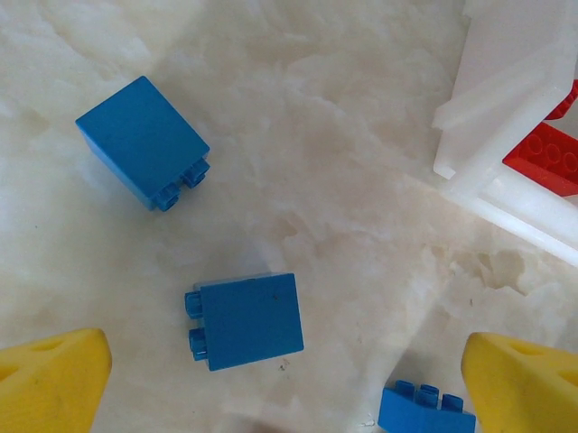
In the photo, the blue brick @ <410, 409> is found to the right of the gripper.
From the hand's current position, the blue lego @ <135, 131> is to the left.
Ignoring sideways offset, the blue lego @ <135, 131> is ahead of the fingertips along the gripper's pointing direction by 2.6 inches.
In the gripper's forward direction, the gap from the tips to the blue brick @ <410, 409> measures 1.7 inches.
